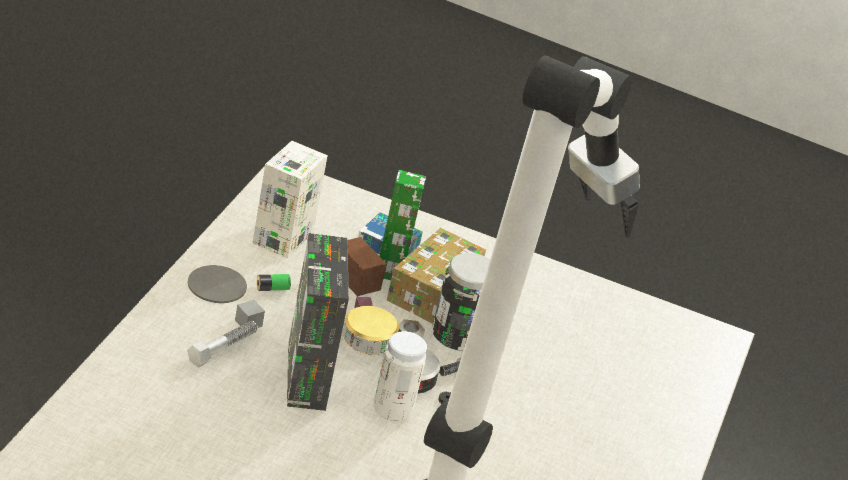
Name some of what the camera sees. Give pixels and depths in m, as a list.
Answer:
- jar [400,376]: 2.533 m
- can [369,329]: 2.698 m

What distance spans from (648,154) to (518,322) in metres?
2.19

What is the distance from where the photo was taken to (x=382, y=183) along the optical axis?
4569mm

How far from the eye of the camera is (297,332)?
2.55 metres

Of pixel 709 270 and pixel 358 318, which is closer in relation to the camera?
pixel 358 318

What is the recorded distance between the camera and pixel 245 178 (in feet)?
14.66

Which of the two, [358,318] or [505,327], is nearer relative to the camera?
[505,327]

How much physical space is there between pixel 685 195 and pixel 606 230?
337mm

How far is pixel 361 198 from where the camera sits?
3051 mm

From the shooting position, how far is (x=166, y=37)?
4974mm

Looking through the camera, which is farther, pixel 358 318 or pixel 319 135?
pixel 319 135

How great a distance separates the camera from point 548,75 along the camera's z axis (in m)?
2.07

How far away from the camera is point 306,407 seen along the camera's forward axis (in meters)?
2.57

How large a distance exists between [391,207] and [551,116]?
73.8 centimetres

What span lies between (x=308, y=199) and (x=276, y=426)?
461mm

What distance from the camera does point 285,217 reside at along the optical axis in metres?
2.83

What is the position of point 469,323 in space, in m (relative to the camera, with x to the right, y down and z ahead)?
(0.070, 0.129, 2.717)

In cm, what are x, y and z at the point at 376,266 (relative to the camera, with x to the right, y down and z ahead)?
(-7.6, 4.2, 280.2)
